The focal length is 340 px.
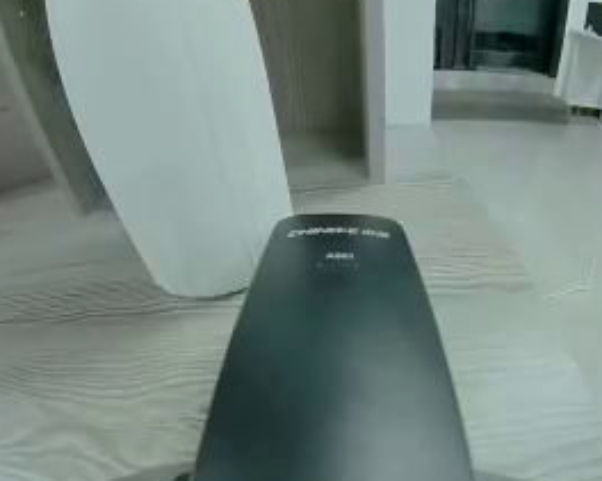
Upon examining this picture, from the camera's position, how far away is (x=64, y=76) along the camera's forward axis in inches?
4.88

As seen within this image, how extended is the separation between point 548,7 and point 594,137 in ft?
3.64

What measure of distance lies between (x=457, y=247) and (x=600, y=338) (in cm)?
118.3

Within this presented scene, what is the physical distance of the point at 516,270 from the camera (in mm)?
163

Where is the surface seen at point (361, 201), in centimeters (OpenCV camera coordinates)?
(4.1, -2.7, 23.5)

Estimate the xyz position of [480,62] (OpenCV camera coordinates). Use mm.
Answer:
(1401, -1493, 2482)

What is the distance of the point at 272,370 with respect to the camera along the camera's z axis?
9.0cm

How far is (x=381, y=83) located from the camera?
0.22m

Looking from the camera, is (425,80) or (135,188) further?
(425,80)

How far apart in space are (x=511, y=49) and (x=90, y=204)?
10.466 feet

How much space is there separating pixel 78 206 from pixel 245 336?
10.19 inches

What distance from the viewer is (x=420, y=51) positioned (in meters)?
0.32

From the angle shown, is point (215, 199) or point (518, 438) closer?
point (518, 438)

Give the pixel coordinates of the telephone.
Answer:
(331,443)

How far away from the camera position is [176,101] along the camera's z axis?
0.13m

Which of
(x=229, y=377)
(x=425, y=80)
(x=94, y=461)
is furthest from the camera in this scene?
(x=425, y=80)

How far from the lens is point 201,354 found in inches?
5.82

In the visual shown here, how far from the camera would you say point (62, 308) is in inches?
7.43
